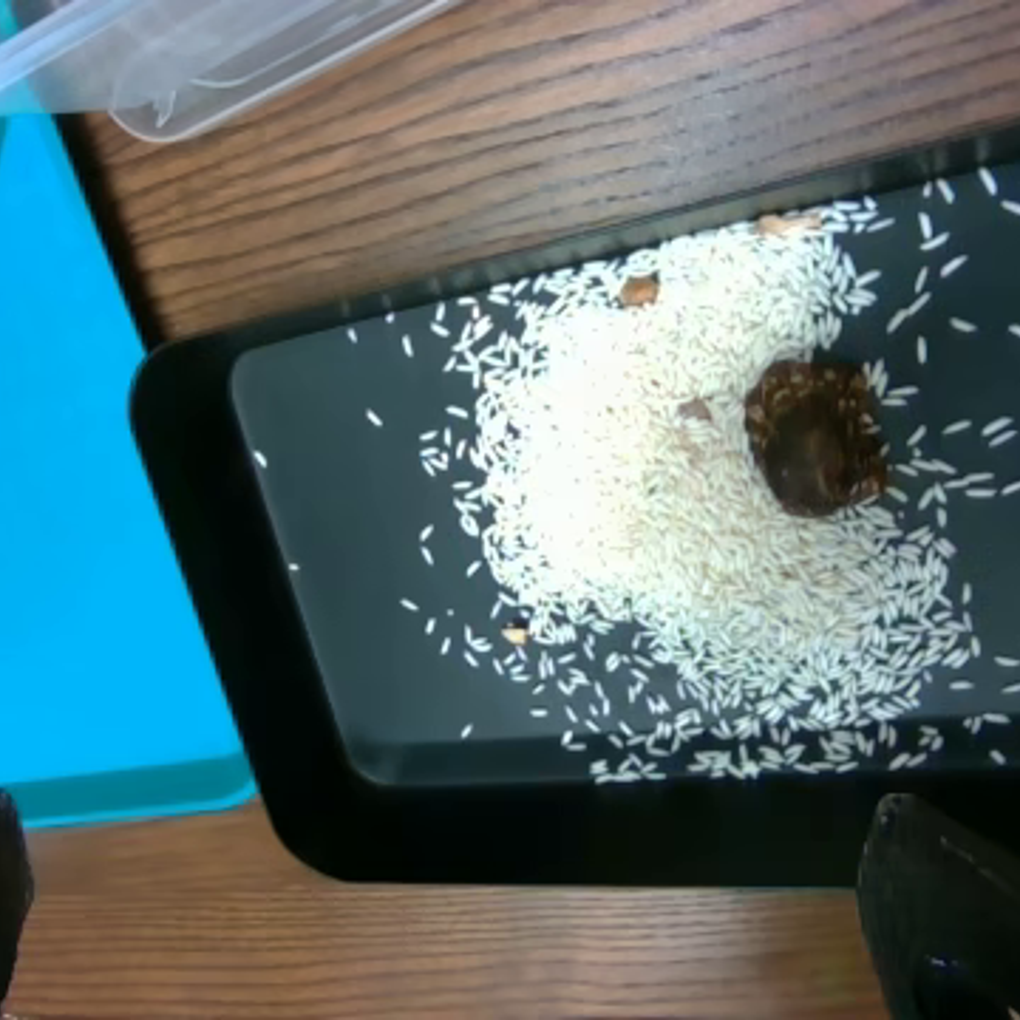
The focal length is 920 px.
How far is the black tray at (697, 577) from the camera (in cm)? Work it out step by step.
True size ≈ 19.3 cm
Edge pixels: (688, 210), (705, 881)
Apparent size = √((705 − 688)² + (881 − 210)²) = 671 px
Depth = focal length × true size / apparent size = 920 × 19.3 / 671 = 26.5 cm
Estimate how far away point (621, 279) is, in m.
0.25
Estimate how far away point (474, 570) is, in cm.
29.8
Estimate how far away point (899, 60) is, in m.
0.22
